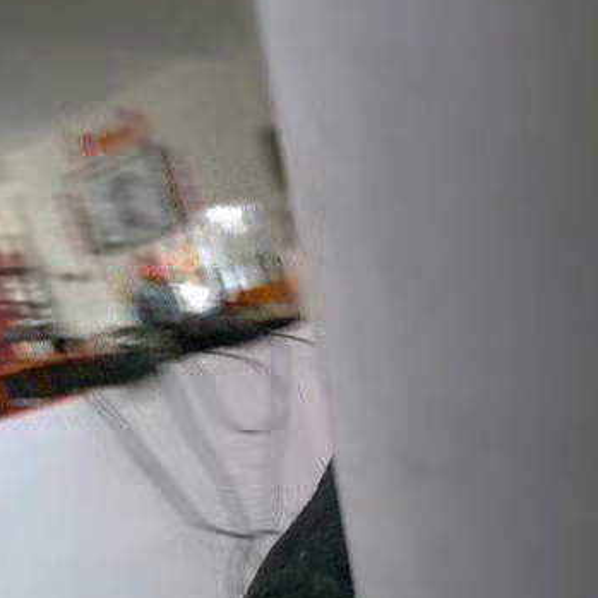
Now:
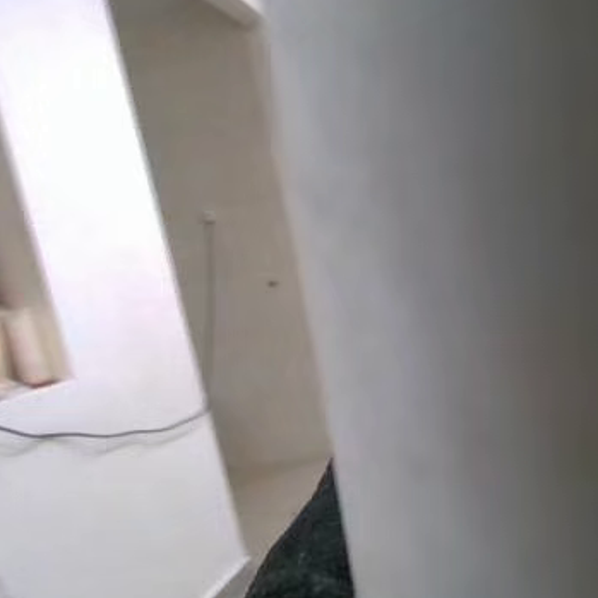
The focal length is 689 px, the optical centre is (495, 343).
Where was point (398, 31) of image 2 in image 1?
out of view
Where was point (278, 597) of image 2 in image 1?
on the gripper
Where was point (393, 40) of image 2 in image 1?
out of view
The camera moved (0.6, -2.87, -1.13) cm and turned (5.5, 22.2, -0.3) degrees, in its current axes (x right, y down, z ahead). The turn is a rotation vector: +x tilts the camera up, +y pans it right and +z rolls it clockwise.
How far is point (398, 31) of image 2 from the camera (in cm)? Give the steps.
Same point in image 1: out of view, so can't triangulate
Depth ≈ 4.3 cm
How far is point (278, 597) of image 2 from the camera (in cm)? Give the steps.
Same point in image 1: it moves with the camera, so can't triangulate
Depth ≈ 6.8 cm
